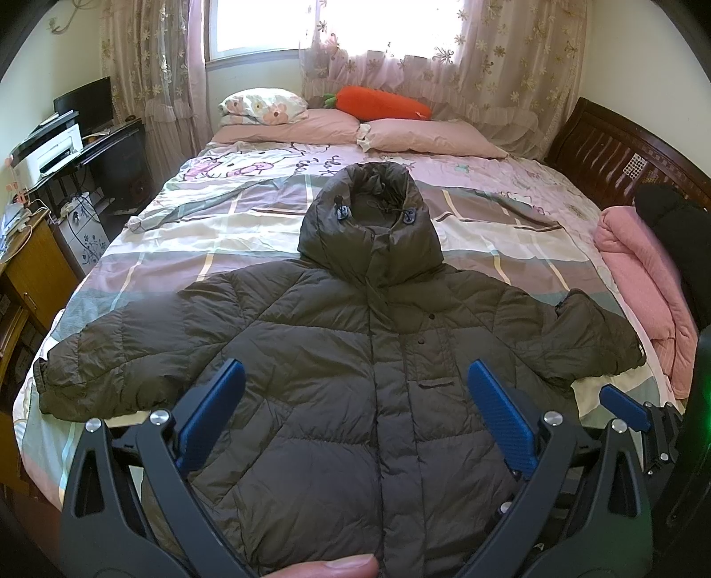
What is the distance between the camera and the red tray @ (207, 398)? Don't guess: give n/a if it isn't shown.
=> n/a
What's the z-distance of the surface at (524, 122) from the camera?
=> 117.7 centimetres
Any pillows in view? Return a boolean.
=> true
